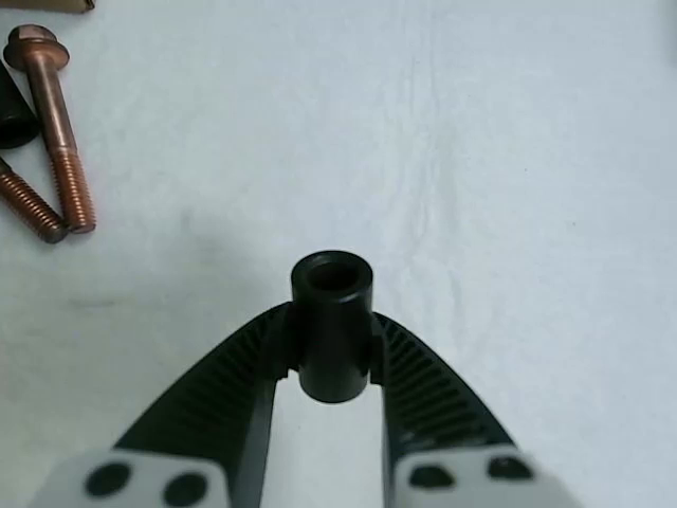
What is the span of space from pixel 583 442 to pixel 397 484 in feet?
0.439

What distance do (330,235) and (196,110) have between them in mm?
71

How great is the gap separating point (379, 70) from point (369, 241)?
2.86 inches

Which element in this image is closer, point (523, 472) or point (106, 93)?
point (523, 472)

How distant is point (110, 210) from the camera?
0.569 ft

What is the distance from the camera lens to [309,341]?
0.394ft

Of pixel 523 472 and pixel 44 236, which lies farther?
pixel 44 236

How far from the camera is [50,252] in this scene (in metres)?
0.168

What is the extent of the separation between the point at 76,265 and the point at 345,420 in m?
0.109

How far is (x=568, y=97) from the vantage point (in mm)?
203

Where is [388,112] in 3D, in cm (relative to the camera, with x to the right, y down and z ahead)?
(1.6, -5.7, 19.3)

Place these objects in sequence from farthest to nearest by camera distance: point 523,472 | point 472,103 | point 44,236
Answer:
point 472,103, point 44,236, point 523,472

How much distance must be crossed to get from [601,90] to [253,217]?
0.158 m

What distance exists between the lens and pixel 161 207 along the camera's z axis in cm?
17.6

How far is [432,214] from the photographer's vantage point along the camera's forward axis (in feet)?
0.612

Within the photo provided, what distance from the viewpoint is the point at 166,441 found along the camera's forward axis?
0.273 feet

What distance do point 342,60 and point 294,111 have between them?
1.19 inches

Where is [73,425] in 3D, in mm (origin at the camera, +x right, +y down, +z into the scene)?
(-91, 57, 158)

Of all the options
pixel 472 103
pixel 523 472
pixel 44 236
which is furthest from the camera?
pixel 472 103

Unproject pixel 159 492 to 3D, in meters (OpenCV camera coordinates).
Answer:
(-0.027, 0.034, 0.069)

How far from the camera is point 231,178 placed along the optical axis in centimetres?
18.1

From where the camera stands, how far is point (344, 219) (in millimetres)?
182

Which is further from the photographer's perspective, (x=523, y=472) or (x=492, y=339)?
(x=492, y=339)
